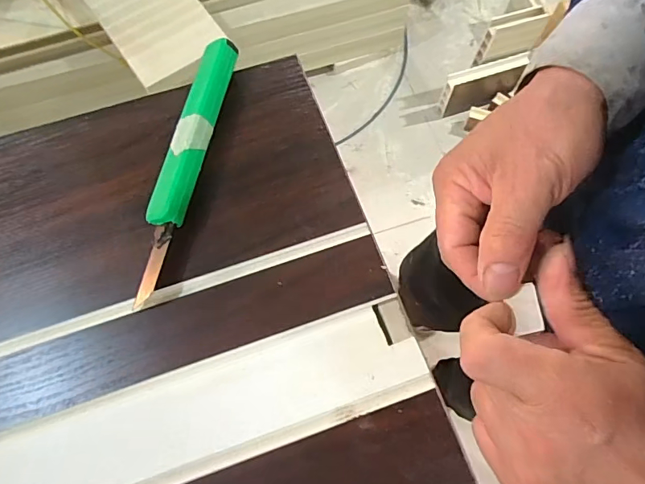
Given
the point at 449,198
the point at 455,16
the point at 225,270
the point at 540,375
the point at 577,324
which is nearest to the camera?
the point at 540,375

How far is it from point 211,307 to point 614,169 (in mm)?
260

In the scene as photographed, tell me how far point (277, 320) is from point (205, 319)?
4.3 centimetres

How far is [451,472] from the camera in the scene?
24.5 centimetres

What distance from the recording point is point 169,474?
0.244 meters

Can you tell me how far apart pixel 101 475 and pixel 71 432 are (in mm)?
30

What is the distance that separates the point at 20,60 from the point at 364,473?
1351 millimetres

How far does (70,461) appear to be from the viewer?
0.249 m

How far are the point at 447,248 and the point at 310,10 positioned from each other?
118.6 cm

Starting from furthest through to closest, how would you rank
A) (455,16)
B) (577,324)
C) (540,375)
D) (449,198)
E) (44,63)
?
1. (455,16)
2. (44,63)
3. (449,198)
4. (577,324)
5. (540,375)

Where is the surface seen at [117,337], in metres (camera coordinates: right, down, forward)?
(-0.122, 0.057, 0.271)

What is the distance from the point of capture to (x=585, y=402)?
0.184 meters

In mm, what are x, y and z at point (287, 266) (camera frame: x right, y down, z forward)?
(-22, 15, 286)

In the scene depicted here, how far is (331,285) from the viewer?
28.2 centimetres

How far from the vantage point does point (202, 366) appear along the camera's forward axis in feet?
0.870

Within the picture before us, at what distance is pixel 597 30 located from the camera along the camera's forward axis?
24.2cm

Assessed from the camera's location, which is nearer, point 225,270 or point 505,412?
point 505,412

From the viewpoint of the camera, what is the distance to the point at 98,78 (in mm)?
1249

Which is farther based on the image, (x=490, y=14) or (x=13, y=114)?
(x=490, y=14)

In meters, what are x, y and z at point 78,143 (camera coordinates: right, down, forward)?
(-0.170, -0.068, 0.316)

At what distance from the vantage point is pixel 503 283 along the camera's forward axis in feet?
0.762

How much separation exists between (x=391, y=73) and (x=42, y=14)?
3.256ft

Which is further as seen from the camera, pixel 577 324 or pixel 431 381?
pixel 431 381
